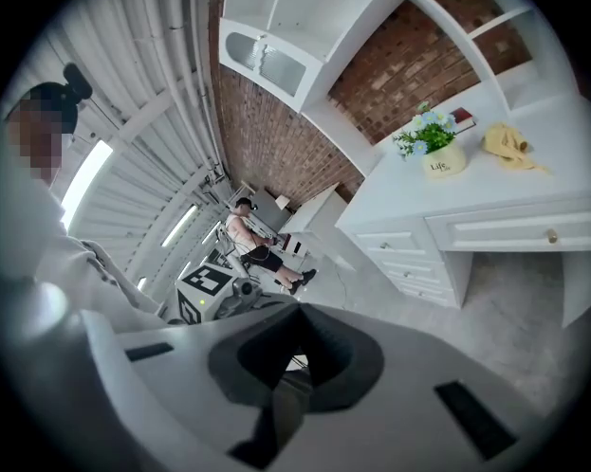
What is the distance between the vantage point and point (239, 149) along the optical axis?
200.5 cm

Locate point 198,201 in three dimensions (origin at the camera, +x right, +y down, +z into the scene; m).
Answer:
(-2.773, -0.980, 3.632)

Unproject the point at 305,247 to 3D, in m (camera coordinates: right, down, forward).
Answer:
(0.157, 0.179, 2.154)

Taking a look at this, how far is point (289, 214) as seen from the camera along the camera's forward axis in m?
2.722

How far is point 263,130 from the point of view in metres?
1.334

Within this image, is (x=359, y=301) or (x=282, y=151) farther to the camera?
(x=282, y=151)

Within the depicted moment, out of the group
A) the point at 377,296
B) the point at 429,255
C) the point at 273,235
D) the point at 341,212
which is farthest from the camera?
the point at 273,235

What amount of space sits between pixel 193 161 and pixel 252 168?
135.2 cm

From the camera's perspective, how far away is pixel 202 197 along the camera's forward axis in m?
3.655

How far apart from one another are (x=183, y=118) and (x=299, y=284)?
8.618 ft

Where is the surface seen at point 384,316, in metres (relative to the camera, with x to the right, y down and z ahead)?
(0.627, 0.572, 0.847)

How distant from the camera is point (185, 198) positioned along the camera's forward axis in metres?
2.749

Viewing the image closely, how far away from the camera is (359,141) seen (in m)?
0.720

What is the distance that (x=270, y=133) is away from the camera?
1.312 metres

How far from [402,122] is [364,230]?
691 mm

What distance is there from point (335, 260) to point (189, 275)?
1584 millimetres

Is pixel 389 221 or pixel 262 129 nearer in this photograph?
pixel 389 221

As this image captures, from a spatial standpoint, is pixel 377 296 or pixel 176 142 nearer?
pixel 377 296

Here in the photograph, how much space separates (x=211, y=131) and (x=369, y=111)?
208.5 centimetres

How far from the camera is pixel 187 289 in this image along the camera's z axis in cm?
14.9

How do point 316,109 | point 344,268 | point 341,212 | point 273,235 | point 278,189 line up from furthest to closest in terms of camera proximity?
point 273,235 → point 278,189 → point 344,268 → point 341,212 → point 316,109

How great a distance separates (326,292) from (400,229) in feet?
4.482

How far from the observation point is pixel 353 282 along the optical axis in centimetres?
133.6
